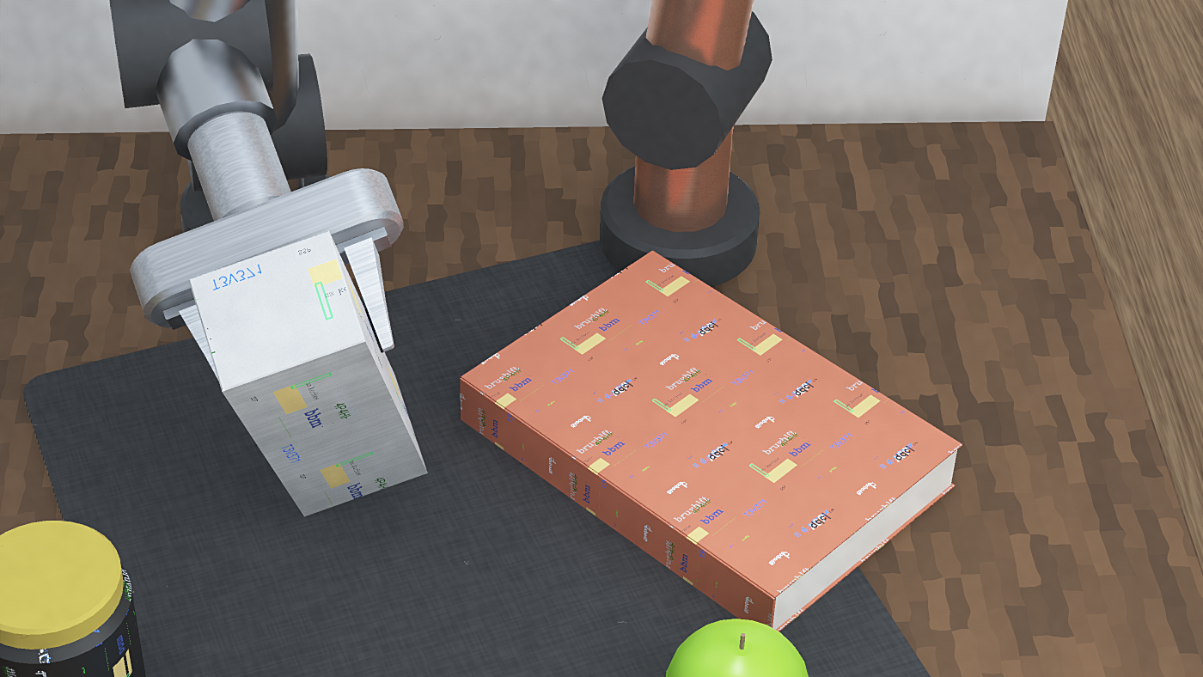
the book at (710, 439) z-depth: 1.35 metres
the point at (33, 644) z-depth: 1.14 metres
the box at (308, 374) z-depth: 1.15 metres
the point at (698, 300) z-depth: 1.44 metres
